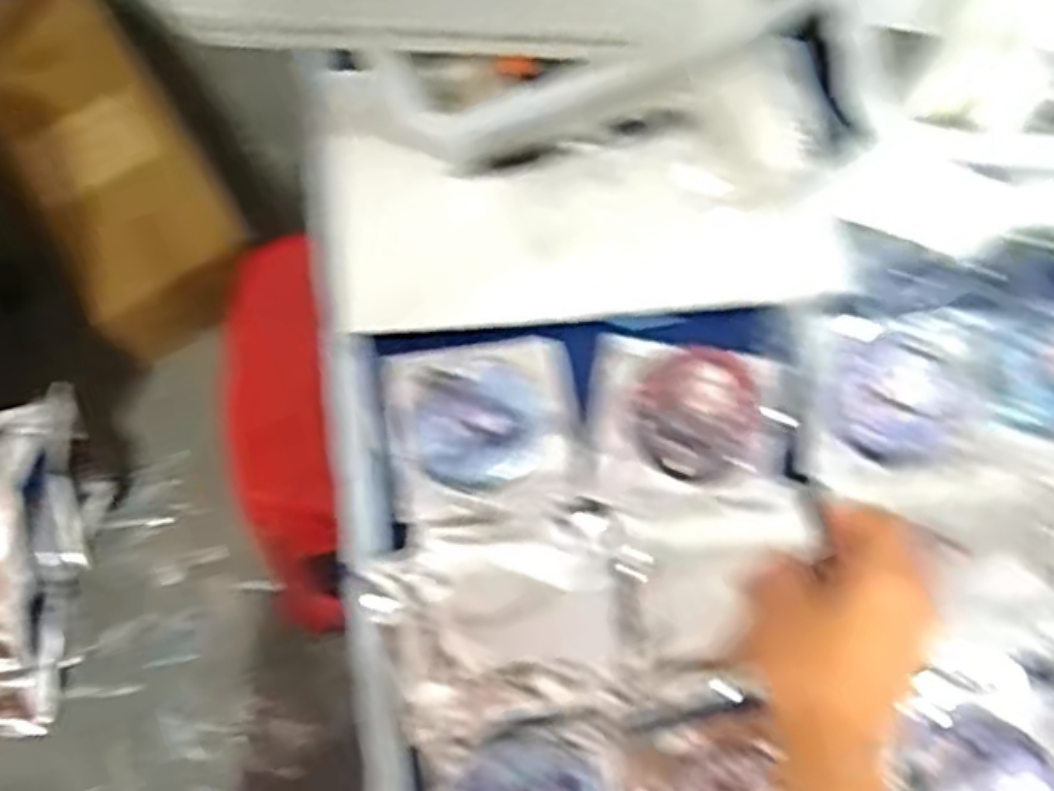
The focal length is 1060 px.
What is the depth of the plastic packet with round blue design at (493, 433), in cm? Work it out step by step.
Opposite edges: (387, 445), (579, 419)
True size ~ 10.5 cm
Apparent size = sqrt((579 - 387)**2 + (445 - 419)**2) = 194 px
Distance from the camera = focal length * true size / apparent size = 1060 * 10.5 / 194 = 57.4 cm
